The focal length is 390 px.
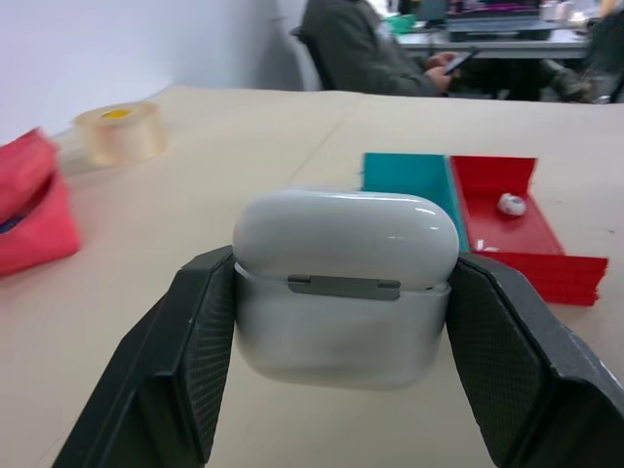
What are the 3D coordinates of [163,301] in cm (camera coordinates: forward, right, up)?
(7.3, -2.7, -1.3)

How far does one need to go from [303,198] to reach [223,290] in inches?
1.06

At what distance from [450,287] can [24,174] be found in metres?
0.409

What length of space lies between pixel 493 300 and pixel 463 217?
228 millimetres

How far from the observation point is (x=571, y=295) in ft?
0.796

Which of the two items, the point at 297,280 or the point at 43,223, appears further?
the point at 43,223

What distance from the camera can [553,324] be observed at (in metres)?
0.063

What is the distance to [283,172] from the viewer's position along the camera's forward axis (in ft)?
1.511

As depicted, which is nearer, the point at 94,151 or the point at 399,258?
the point at 399,258

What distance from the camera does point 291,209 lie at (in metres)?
0.084

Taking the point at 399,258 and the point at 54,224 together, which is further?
the point at 54,224

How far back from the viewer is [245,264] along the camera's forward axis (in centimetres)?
8.5

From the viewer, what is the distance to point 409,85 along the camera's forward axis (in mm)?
923

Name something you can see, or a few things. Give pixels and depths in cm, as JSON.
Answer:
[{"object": "white case", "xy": [342, 283], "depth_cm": 8.3}, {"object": "red tray", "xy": [507, 218], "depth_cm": 33.6}]

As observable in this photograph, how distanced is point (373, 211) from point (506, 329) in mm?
34

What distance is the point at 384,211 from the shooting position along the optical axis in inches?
3.23

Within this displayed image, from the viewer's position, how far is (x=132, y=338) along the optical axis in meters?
0.065

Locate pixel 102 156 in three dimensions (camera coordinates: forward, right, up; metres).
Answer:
(0.507, -0.272, 0.105)
